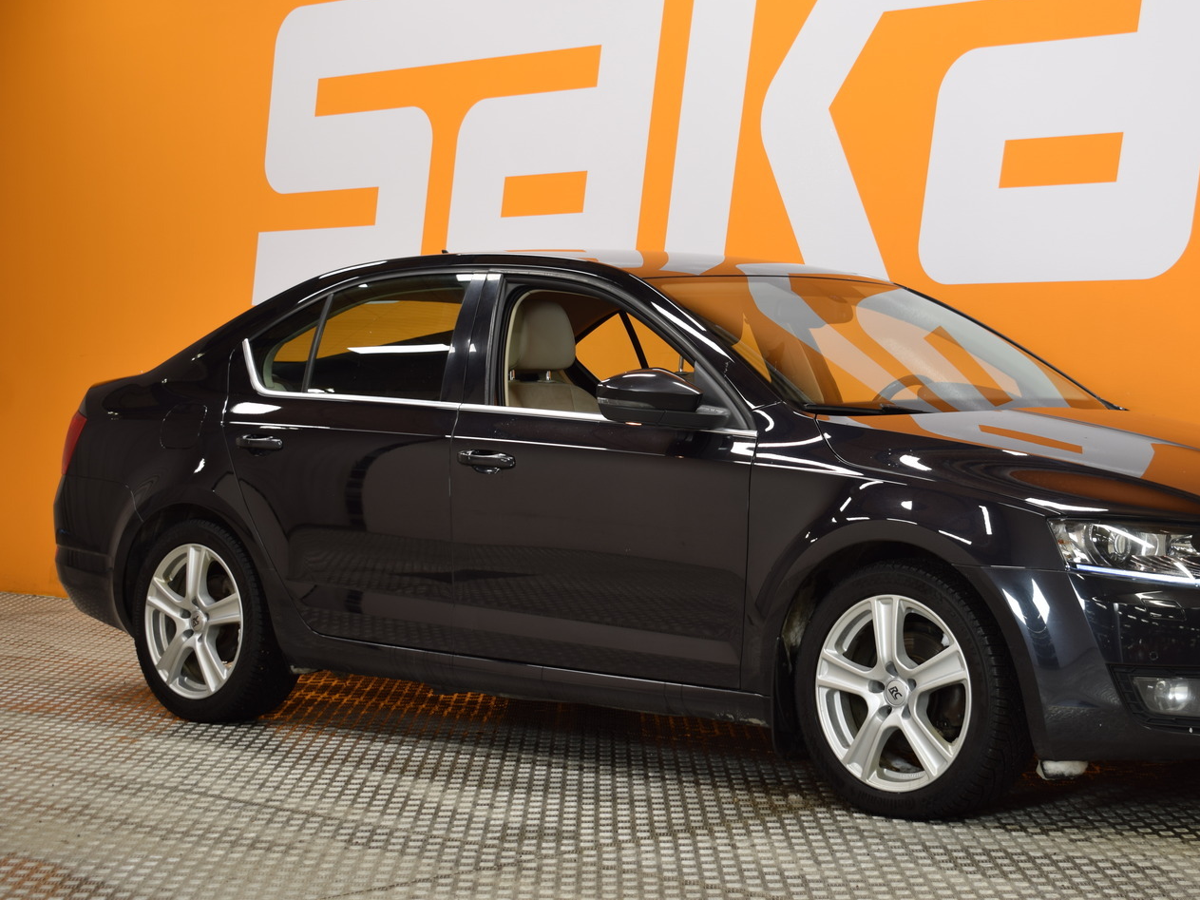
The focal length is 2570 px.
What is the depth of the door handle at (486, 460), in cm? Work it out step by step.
Edges: (457, 459), (515, 464)
True size: about 15.9 cm
Size in the image = sqrt((515 - 457)^2 + (464 - 459)^2) = 58 px
Distance = focal length * true size / size in the image = 2570 * 15.9 / 58 = 704.5 cm
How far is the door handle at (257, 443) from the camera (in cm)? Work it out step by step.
Edges: (236, 442), (283, 444)
True size: about 14.1 cm
Size in the image = sqrt((283 - 236)^2 + (444 - 442)^2) = 47 px
Distance = focal length * true size / size in the image = 2570 * 14.1 / 47 = 771.0 cm
